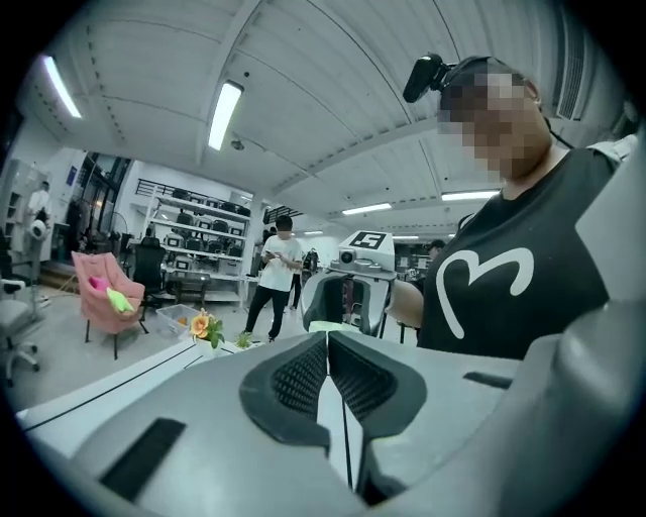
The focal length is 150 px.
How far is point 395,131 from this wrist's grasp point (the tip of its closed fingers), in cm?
233.8

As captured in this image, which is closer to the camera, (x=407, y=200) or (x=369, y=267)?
(x=369, y=267)

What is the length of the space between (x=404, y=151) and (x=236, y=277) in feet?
12.158

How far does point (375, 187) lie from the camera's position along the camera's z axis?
3079mm

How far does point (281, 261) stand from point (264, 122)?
1954 mm

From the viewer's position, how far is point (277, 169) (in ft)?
9.376

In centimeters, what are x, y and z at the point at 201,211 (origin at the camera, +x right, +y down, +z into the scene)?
(-254.4, -92.6, 257.5)

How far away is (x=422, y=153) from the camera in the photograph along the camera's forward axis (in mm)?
1820

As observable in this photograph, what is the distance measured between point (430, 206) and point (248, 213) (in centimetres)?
424.4

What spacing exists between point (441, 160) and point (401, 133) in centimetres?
94.0

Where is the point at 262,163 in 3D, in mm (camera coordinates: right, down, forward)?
(-1236, -1864, 2646)

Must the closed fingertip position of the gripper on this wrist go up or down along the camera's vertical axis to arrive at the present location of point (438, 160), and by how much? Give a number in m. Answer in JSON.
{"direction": "up", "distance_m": 1.566}

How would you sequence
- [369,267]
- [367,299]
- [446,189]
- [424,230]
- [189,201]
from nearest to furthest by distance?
[367,299] → [369,267] → [189,201] → [446,189] → [424,230]

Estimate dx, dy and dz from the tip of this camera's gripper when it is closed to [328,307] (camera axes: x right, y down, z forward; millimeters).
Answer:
(-3, 19, 99)

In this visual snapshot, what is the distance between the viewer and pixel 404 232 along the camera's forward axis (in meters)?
4.986

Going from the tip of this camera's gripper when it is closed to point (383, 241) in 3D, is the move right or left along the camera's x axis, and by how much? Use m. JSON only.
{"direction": "right", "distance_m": 0.088}

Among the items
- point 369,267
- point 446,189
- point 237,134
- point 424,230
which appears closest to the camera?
point 369,267

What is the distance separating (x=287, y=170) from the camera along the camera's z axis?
2.867m

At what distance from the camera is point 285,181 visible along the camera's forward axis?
131.04 inches

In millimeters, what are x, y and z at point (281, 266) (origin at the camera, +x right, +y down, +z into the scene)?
(-514, 113, 1747)

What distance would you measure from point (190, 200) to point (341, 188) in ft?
10.642

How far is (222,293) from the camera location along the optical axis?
2971mm

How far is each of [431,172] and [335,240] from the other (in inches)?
150.86

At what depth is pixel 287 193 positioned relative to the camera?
3937mm

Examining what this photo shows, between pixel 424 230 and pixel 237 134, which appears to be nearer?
pixel 237 134

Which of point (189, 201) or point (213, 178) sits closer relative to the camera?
point (189, 201)

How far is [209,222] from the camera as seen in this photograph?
265.8 cm
